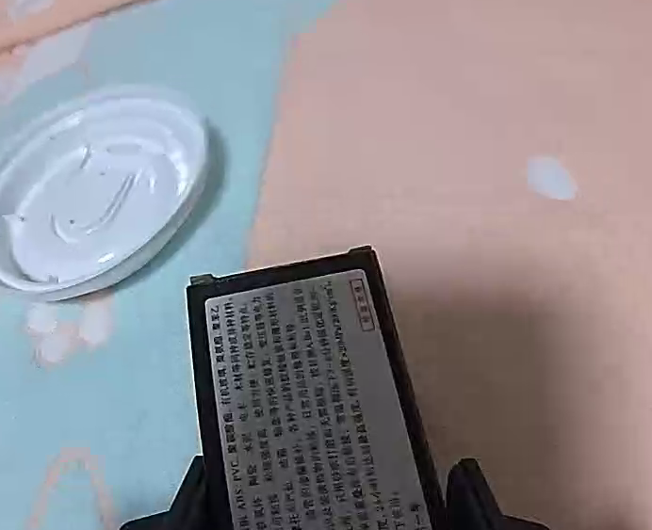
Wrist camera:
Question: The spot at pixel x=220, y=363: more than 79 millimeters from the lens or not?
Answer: Yes

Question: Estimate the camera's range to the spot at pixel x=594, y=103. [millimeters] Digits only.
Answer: 224

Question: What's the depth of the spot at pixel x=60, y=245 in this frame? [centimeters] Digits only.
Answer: 19.7

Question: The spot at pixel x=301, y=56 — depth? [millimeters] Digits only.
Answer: 257

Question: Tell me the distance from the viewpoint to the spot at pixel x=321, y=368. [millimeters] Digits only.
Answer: 116

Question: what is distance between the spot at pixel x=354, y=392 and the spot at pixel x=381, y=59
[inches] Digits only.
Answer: 7.2

